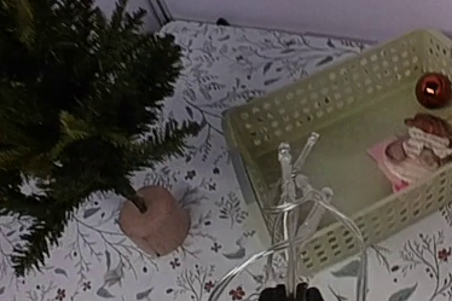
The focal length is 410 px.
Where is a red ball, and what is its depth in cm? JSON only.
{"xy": [433, 88], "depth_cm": 49.0}
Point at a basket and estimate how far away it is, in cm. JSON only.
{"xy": [354, 102], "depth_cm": 54.6}
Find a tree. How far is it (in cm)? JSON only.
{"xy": [46, 88], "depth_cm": 27.6}
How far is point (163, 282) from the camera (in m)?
0.431
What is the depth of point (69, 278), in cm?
46.2
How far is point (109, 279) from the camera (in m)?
0.449
